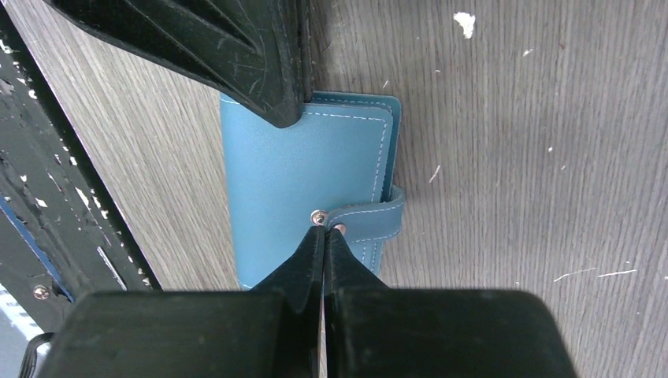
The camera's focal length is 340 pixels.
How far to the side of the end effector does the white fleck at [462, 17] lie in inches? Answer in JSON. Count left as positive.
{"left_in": -2.1}
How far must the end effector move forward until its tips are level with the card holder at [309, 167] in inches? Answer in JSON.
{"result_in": 0.7}
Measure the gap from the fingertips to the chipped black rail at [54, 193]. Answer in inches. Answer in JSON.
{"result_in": 6.4}
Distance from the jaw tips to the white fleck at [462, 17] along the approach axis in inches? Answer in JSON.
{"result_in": 2.1}
